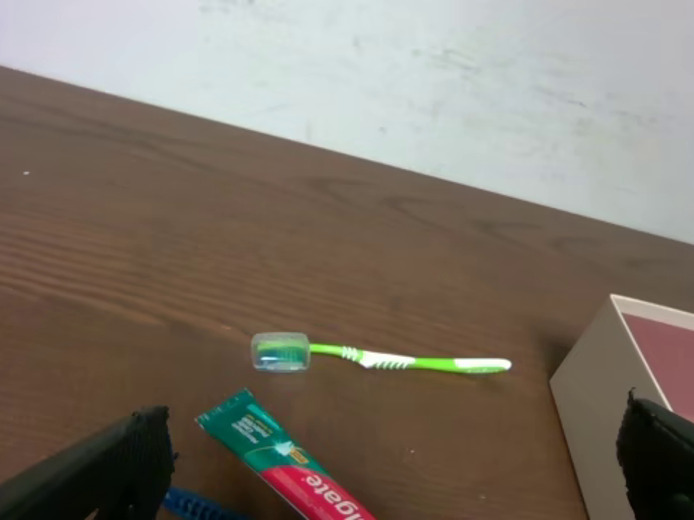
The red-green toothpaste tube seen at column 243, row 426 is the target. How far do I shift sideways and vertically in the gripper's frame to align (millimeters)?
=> It's 78 millimeters left and 121 millimeters down.
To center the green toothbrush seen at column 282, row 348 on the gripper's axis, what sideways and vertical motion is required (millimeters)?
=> Shift 68 millimeters left and 114 millimeters down.
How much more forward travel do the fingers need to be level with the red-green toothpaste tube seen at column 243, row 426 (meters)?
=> Approx. 0.119 meters.
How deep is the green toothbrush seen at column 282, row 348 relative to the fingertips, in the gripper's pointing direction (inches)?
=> I'd say 7.1 inches.
